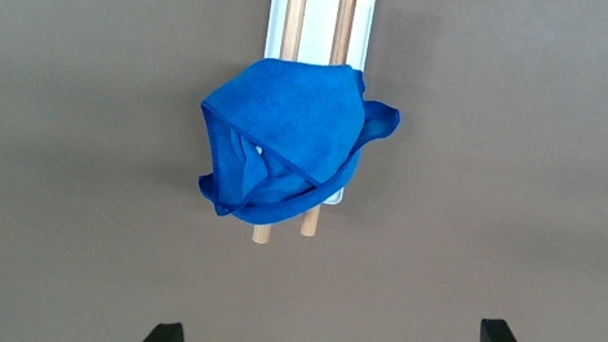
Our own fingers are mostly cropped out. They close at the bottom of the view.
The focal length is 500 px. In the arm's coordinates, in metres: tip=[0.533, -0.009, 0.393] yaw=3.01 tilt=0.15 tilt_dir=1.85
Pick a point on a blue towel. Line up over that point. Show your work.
Blue towel: at (289, 125)
Where the gripper would land: (334, 140)
Error right in the image ~ -0.036 m
Error up in the image ~ 0.019 m
Image right, in the arm's axes = (cos(yaw), sin(yaw)) = (cos(3.01), sin(3.01)) = (-0.991, 0.131)
Image up, in the arm's axes = (-sin(yaw), cos(yaw)) = (-0.131, -0.991)
Move = error right * image right + error up * image up = -0.036 * (-0.991, 0.131) + 0.019 * (-0.131, -0.991) = (0.033, -0.024) m
New position = tip + move = (0.533, -0.009) + (0.033, -0.024) = (0.566, -0.033) m
Distance to move = sqrt(0.033**2 + (-0.024)**2) = 0.041 m
Lined up before moving (within 0.02 m)? 0.041 >= 0.02, so no
